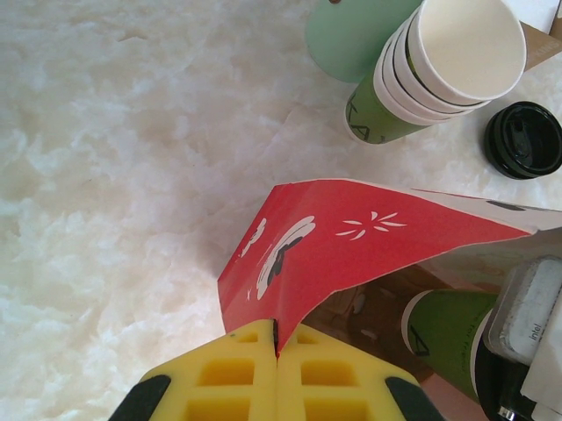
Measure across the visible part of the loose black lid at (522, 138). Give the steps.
Real size ≈ 9.1 cm
Opposite edges: (522, 101), (522, 179)
Size in the image = 179 - 101 = 78 px
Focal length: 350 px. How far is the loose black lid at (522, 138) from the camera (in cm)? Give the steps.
Distance from the camera = focal length × real size / size in the image = 350 × 9.1 / 78 = 40.8 cm
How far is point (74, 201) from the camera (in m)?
0.319
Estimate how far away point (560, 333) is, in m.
0.116
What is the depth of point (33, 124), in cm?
31.9
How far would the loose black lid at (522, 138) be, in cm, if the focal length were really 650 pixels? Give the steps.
Distance from the camera = focal length × real size / size in the image = 650 × 9.1 / 78 = 75.8 cm
